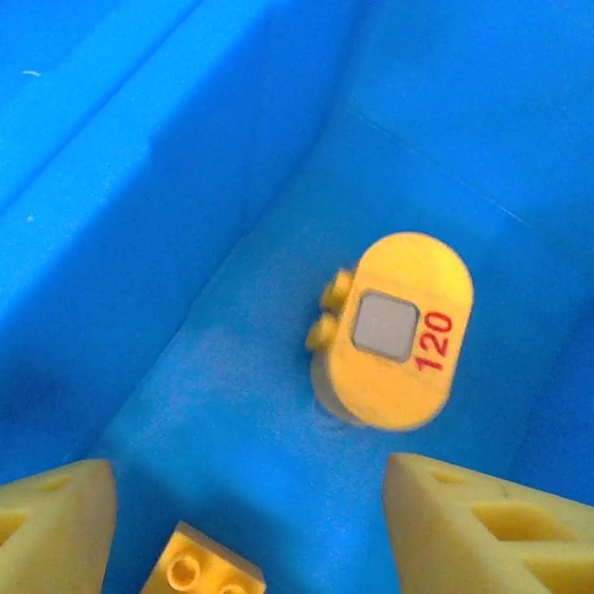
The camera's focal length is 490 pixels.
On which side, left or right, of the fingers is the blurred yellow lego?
right

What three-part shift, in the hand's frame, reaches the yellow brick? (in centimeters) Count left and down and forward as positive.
[1.2, 6.0, 2.3]

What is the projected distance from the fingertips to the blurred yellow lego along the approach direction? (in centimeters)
5.8

